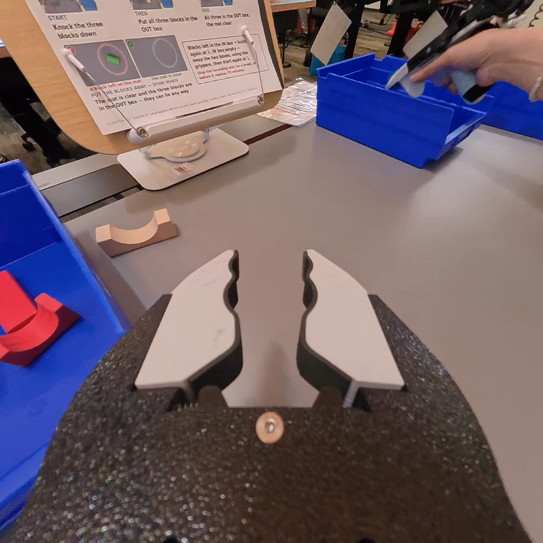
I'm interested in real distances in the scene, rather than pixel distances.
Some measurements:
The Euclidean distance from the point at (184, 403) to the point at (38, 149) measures 2840 mm.
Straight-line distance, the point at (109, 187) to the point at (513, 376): 599 mm.
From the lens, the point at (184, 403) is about 64 mm away.
